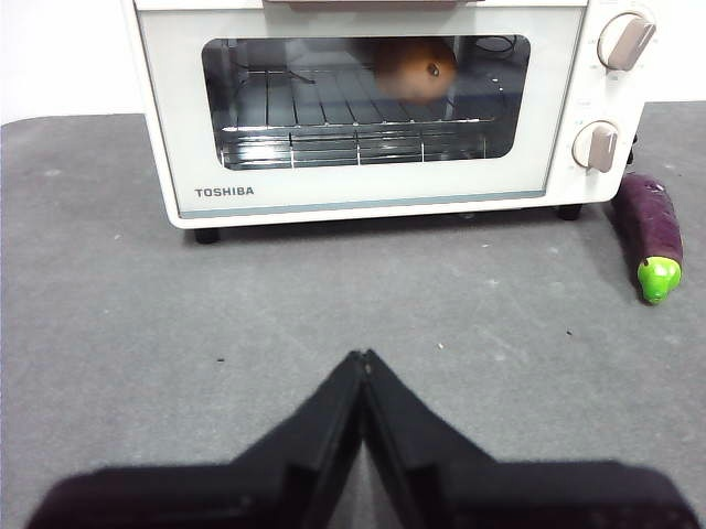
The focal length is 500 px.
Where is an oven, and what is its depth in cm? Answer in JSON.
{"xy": [351, 140], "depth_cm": 36.4}
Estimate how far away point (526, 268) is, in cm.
38.2
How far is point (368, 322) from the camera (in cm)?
32.7
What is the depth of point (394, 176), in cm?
38.3
